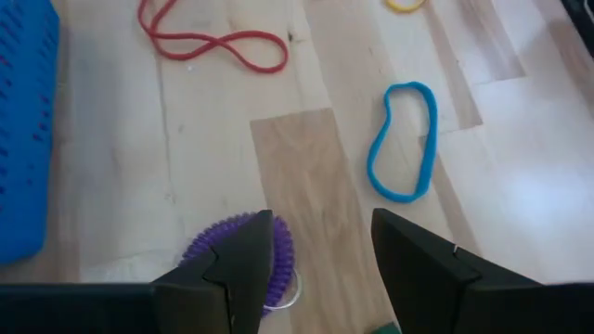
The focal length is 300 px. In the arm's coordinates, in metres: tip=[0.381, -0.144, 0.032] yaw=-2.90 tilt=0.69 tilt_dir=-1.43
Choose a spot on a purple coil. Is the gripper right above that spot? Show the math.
Purple coil: pixel (285, 261)
Where the gripper would land: (313, 236)
Error right in the image ≈ -0.013 m
Error up in the image ≈ -0.011 m
Image right, in the arm's axes = (cos(yaw), sin(yaw)) = (cos(-2.90), sin(-2.90)) = (-0.971, -0.239)
Image up, in the arm's axes = (-sin(yaw), cos(yaw)) = (0.239, -0.971)
Move = error right × image right + error up × image up = -0.013 × (-0.971, -0.239) + (-0.011) × (0.239, -0.971) = (0.010, 0.014) m
Goal = tip + move = (0.381, -0.144) + (0.010, 0.014) = (0.391, -0.130) m
Length of the move = √(0.010² + 0.014²) = 0.017 m
Lined up (within 0.02 m)? 0.017 < 0.02, so yes
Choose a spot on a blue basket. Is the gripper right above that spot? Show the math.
Blue basket: pixel (30, 21)
Where the gripper would land: (313, 236)
Error right in the image ≈ -0.128 m
Error up in the image ≈ 0.087 m
Image right, in the arm's axes = (cos(yaw), sin(yaw)) = (cos(-2.90), sin(-2.90)) = (-0.971, -0.239)
Image up, in the arm's axes = (-sin(yaw), cos(yaw)) = (0.239, -0.971)
Move = error right × image right + error up × image up = -0.128 × (-0.971, -0.239) + 0.087 × (0.239, -0.971) = (0.145, -0.054) m
Goal = tip + move = (0.381, -0.144) + (0.145, -0.054) = (0.526, -0.198) m
Length of the move = √(0.145² + (-0.054)²) = 0.155 m
Lined up (within 0.02 m)? 0.155 ≥ 0.02, so no
